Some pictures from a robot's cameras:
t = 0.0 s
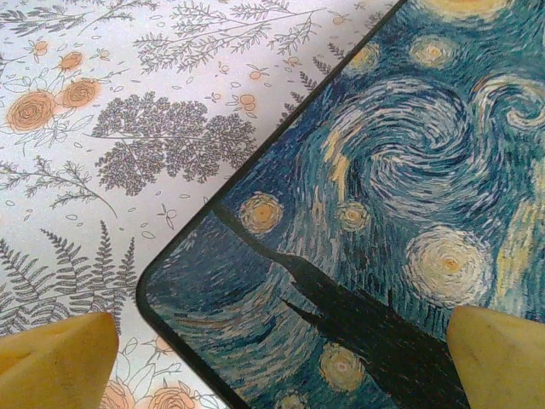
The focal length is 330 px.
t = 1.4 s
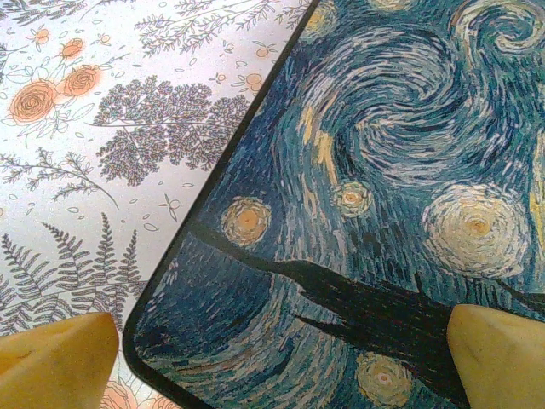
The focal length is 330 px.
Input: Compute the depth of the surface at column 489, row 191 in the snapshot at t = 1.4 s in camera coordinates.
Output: ~10.5 centimeters.
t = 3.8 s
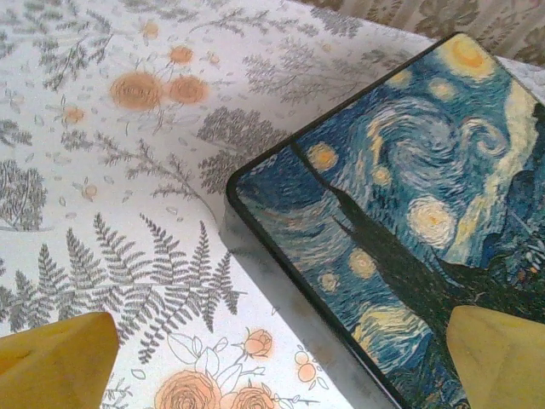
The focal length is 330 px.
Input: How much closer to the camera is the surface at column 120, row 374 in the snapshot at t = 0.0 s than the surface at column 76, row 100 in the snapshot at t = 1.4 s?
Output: 6.2 centimeters.
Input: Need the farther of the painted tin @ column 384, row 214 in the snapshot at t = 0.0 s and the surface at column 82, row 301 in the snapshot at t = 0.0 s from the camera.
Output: The surface at column 82, row 301 in the snapshot at t = 0.0 s.
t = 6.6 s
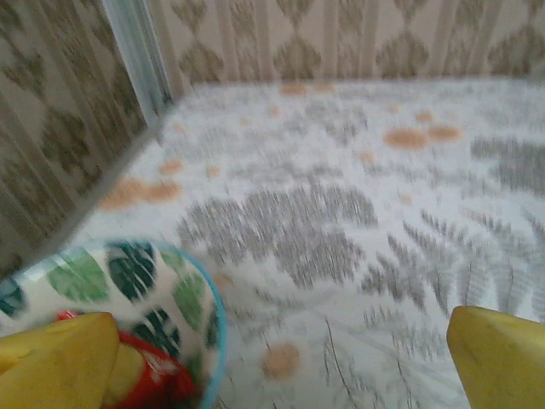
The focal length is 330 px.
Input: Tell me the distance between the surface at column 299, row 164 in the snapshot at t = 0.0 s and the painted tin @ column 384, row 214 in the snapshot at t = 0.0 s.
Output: ~4.0 centimeters.
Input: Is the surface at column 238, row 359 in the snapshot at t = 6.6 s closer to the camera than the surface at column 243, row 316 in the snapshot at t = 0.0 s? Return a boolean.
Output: False
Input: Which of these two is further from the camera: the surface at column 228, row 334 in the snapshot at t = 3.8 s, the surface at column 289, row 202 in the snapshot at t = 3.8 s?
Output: The surface at column 228, row 334 in the snapshot at t = 3.8 s.
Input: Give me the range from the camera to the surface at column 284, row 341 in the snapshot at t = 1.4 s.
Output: ~9.9 centimeters.
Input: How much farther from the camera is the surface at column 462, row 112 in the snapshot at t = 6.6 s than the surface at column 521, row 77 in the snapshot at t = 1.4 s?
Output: 25.1 centimeters.
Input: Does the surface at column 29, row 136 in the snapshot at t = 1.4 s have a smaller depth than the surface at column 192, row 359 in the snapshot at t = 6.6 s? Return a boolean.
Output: False
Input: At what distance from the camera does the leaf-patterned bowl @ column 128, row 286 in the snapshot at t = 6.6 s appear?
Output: ~18.2 centimeters.
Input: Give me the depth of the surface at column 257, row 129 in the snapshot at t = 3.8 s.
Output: ~28.9 centimeters.
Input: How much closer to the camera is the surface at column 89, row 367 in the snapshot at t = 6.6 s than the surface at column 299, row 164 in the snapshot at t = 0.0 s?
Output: 5.8 centimeters.
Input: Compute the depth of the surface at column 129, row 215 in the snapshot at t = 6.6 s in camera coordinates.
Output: ~28.2 centimeters.
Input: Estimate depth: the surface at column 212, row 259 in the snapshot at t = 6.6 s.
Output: ~23.7 centimeters.
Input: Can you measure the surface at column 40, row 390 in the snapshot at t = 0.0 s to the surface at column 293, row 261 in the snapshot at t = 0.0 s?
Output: ~8.2 centimeters.
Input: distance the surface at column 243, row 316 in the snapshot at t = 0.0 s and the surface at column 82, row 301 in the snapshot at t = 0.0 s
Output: ~14.8 centimeters.
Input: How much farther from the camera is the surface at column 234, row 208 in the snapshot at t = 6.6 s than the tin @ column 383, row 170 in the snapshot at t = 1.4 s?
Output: 16.5 centimeters.
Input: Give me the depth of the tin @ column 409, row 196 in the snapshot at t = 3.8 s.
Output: ~19.4 centimeters.
